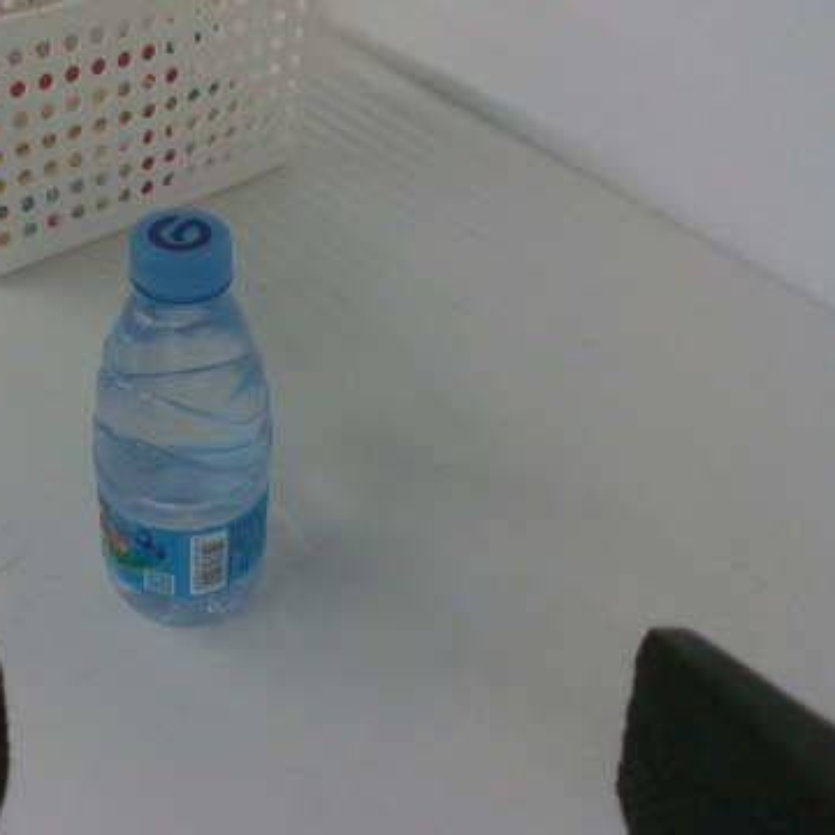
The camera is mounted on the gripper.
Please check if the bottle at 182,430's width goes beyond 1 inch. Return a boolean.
True
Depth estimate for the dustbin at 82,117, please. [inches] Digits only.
21.5
